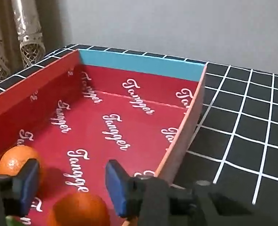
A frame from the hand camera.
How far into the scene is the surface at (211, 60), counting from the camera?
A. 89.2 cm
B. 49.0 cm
B.
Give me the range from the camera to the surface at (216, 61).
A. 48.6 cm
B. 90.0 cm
A.
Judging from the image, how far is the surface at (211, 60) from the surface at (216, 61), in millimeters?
11 mm.
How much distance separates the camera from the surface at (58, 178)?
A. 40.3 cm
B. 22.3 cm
B.
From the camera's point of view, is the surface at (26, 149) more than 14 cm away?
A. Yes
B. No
A.
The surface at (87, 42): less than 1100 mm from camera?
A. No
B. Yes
B.
